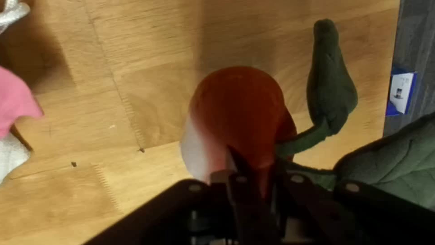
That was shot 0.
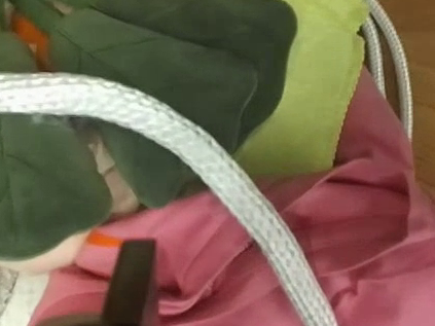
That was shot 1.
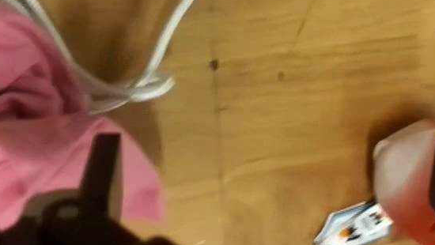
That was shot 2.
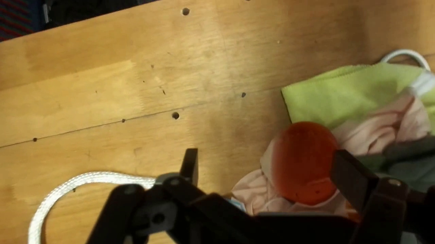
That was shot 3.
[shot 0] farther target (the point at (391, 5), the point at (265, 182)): The point at (391, 5)
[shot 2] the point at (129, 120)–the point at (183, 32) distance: 6 cm
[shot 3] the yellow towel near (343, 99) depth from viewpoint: 29 cm
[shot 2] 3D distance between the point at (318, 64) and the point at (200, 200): 11 cm
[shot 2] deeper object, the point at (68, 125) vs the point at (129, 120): The point at (129, 120)
